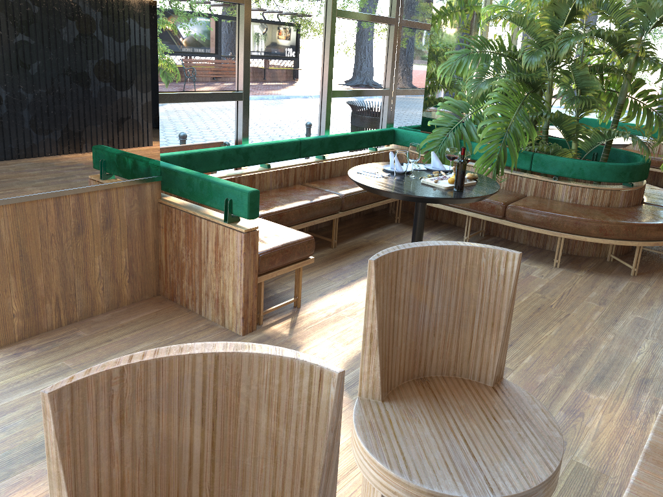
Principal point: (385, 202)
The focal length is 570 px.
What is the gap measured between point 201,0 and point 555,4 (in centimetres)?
311

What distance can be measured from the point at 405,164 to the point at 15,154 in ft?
7.38

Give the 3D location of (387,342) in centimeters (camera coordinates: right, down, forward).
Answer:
(0, 38, 157)

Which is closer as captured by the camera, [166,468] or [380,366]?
[166,468]

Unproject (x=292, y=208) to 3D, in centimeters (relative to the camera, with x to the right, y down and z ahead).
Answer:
(-68, 4, 418)

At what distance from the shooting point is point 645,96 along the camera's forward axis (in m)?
5.46

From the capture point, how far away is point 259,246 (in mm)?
3325

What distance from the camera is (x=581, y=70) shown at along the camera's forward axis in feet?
17.0

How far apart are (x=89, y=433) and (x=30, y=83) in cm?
247

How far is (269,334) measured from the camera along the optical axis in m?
3.30

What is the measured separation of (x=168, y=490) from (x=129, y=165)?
2.66 m

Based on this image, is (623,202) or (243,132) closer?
(243,132)

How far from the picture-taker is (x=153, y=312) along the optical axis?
344 cm

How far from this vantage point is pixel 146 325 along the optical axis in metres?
3.29

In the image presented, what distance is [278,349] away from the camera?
101 cm

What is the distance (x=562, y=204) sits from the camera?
491 cm

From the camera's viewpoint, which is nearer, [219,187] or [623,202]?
[219,187]

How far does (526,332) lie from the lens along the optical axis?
3577 millimetres

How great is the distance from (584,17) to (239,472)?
17.3 feet

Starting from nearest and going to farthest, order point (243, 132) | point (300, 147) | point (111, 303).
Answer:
1. point (111, 303)
2. point (243, 132)
3. point (300, 147)

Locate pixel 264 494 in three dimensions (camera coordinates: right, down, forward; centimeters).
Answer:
(-22, 53, 104)

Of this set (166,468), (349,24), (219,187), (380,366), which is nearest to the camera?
(166,468)

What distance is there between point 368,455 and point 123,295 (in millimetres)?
2605
